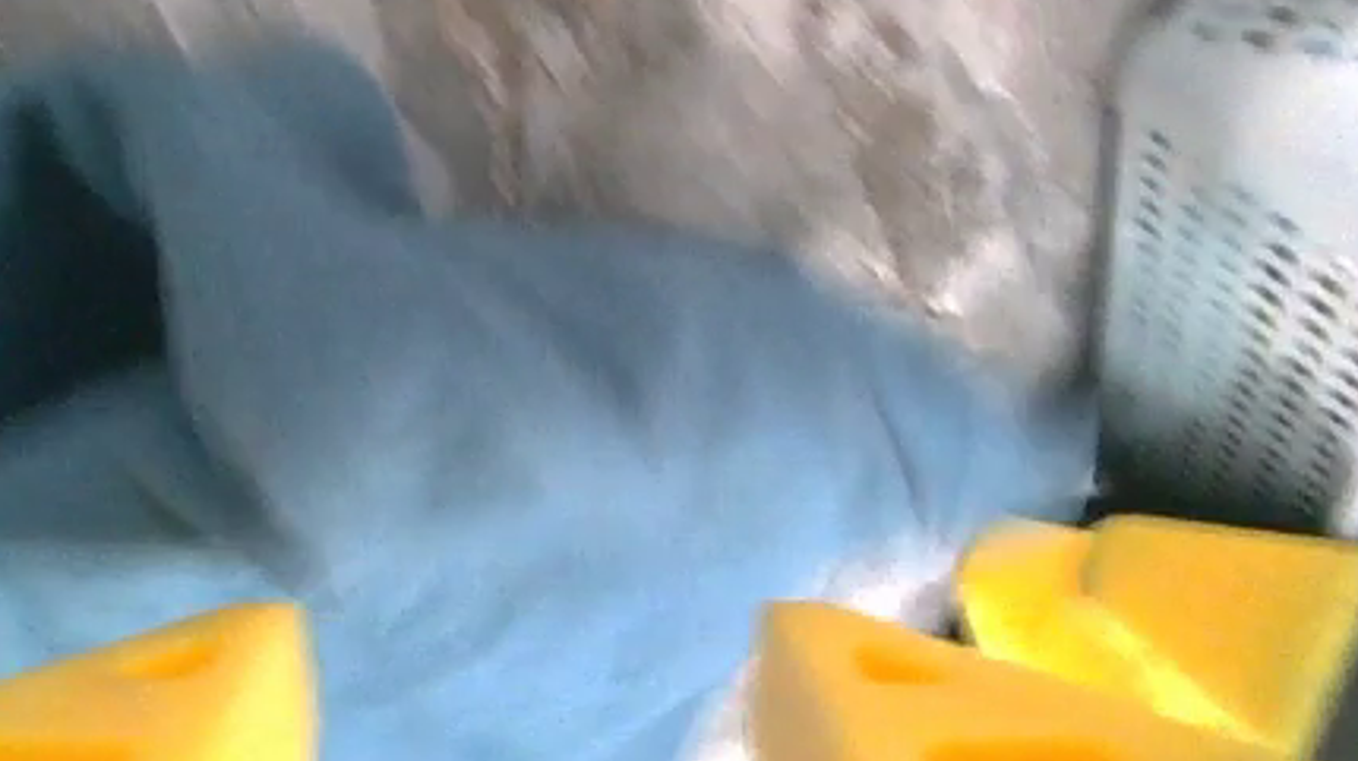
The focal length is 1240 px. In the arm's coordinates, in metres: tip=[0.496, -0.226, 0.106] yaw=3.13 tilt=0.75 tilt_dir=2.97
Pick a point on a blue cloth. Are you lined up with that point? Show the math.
Blue cloth: at (14, 371)
Spot straight below the gripper: (86, 269)
Error right in the image ≈ -0.011 m
Error up in the image ≈ -0.009 m
Image right, in the arm's axes = (cos(yaw), sin(yaw)) = (cos(3.13), sin(3.13)) = (-1.000, 0.012)
Image up, in the arm's axes = (-sin(yaw), cos(yaw)) = (-0.012, -1.000)
Move = error right × image right + error up × image up = -0.011 × (-1.000, 0.012) + (-0.009) × (-0.012, -1.000) = (0.011, 0.009) m
Goal = tip + move = (0.496, -0.226) + (0.011, 0.009) = (0.507, -0.217) m
Distance to move = √(0.011² + 0.009²) = 0.014 m
Lined up (within 0.02 m)? 0.014 < 0.02, so yes
